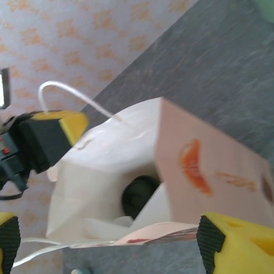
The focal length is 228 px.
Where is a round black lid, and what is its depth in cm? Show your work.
Pixel: (142, 194)
Edges: (123, 212), (150, 175)
Span in pixels = sqrt((150 - 123)**2 + (212 - 175)**2) = 46 px
Real span ~ 7.8 cm
Distance from the camera = focal length * real span / span in pixels = 228 * 7.8 / 46 = 38.7 cm
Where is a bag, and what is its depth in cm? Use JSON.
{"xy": [209, 167], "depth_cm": 23.4}
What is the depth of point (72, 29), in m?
0.574
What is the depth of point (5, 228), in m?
0.082
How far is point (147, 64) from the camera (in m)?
0.637
